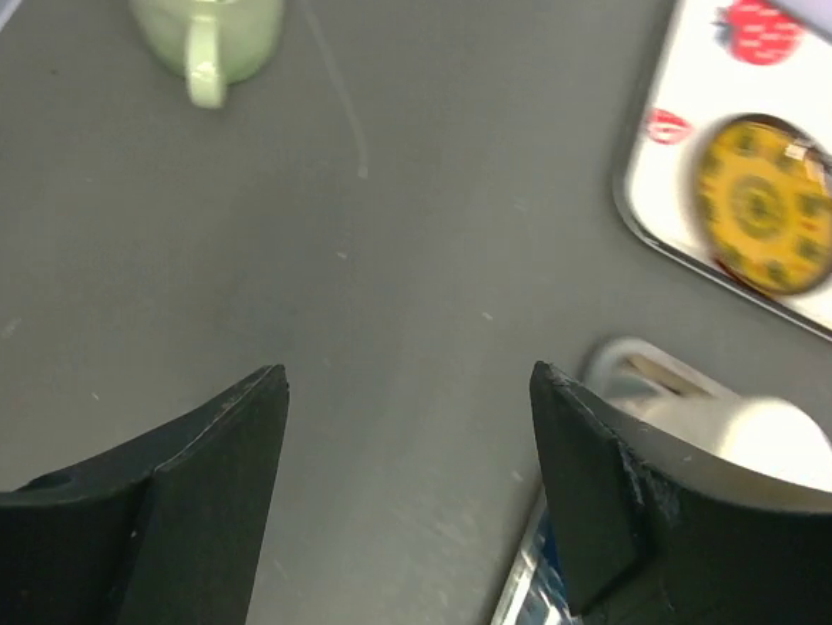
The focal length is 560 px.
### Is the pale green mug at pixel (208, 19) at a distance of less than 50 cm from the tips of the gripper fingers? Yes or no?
Yes

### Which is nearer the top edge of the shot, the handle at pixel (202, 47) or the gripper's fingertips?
The handle at pixel (202, 47)

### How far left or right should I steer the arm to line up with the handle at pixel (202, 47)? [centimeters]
Left 10 cm

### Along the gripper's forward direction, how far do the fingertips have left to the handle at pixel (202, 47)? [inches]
8 in

